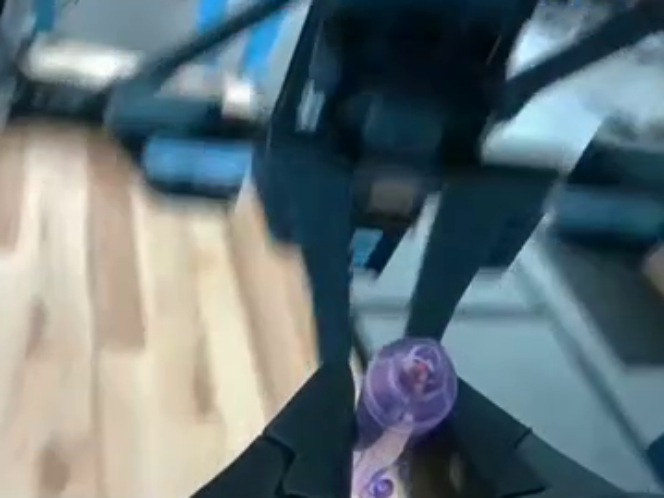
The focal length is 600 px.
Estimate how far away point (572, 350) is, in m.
2.161
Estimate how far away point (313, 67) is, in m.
0.183
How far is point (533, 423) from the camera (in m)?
1.807
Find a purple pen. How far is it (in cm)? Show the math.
Location: (407, 389)
Edge pixels: (357, 409), (429, 429)
Size in pixels = √((429 − 357)² + (429 − 409)²) = 75 px
True size ≈ 1.1 cm
Distance from the camera = focal length × true size / size in pixels = 600 × 1.1 / 75 = 8.8 cm
